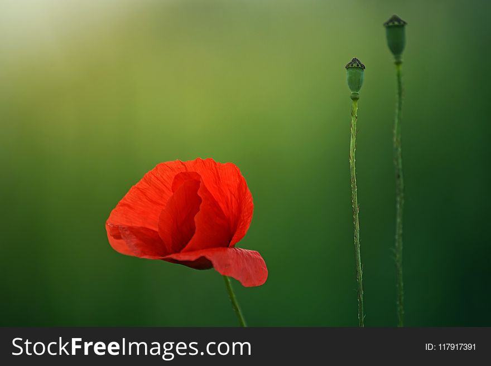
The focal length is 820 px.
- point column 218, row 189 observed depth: 388 millimeters
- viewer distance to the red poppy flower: 384 millimeters
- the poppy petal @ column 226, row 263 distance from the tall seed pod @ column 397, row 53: 113 millimeters
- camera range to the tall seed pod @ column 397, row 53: 337 millimeters
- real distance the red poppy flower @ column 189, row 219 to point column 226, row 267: 46 millimeters
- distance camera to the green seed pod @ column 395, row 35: 341 millimeters
